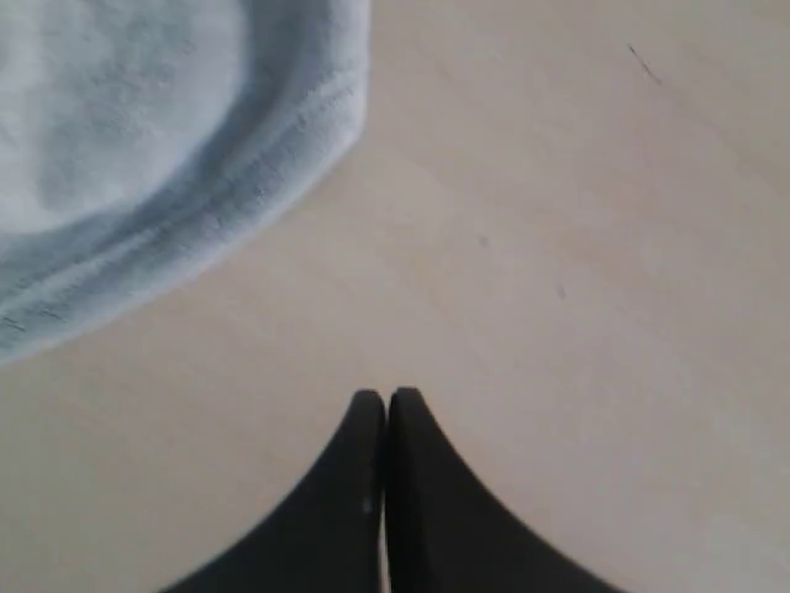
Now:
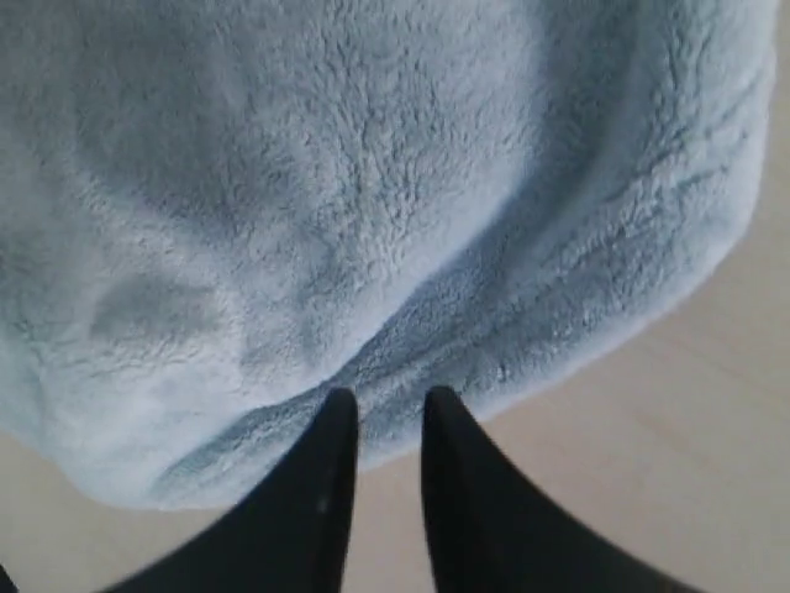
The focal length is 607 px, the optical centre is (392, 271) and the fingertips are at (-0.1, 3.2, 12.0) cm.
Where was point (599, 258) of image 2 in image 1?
[289, 135]
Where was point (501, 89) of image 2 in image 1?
[228, 33]
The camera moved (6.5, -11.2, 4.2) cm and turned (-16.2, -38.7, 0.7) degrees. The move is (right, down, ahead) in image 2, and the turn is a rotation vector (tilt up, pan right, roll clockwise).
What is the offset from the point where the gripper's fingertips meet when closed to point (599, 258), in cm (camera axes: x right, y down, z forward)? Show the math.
Same point in image 1: (289, 135)
Lens distortion: small
Without the rotation = (289, 135) rotated by (16.2, 38.7, -0.7) degrees = (744, -106)
Parallax in y = -106 − 258 = -364 px
Pixels from centre = -106 − 271 = -377 px
Depth = (focal length × move down − pixels from centre × move ahead) ÷ parallax = (607 × (-11.2) − (-377) × 4.2) ÷ (-364) = (-6798.4 − (-1583.4)) ÷ (-364) = -5215 ÷ (-364) = 14.3 cm
Right of the camera = (x − centre x) × depth ÷ focal length = (599 − 392) × 14.3 ÷ 607 = 4.9 cm
Down from the camera = (y − centre y) × depth ÷ focal length = (258 − 271) × 14.3 ÷ 607 = -0.3 cm
Offset = (right, down, depth) − fingertips = (4.9, -0.3, 14.3) − (-0.1, 3.2, 12.0) = (5.0, -3.5, 2.3) cm
Between the fingers? no
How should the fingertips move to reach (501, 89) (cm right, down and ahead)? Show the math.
Same point in image 1: (228, 33)
Lens distortion: small
Without the rotation = (228, 33) rotated by (16.2, 38.7, -0.7) degrees = (664, -224)
Parallax in y = -224 − 89 = -313 px
Pixels from centre = -224 − 271 = -495 px
Depth = (focal length × move down − pixels from centre × move ahead) ÷ parallax = (607 × (-11.2) − (-495) × 4.2) ÷ (-313) = (-6798.4 − (-2079)) ÷ (-313) = -4719.4 ÷ (-313) = 15.1 cm
Right of the camera = (x − centre x) × depth ÷ focal length = (501 − 392) × 15.1 ÷ 607 = 2.7 cm
Down from the camera = (y − centre y) × depth ÷ focal length = (89 − 271) × 15.1 ÷ 607 = -4.5 cm
Offset = (right, down, depth) − fingertips = (2.7, -4.5, 15.1) − (-0.1, 3.2, 12.0) = (2.8, -7.7, 3.1) cm
Between the fingers? no
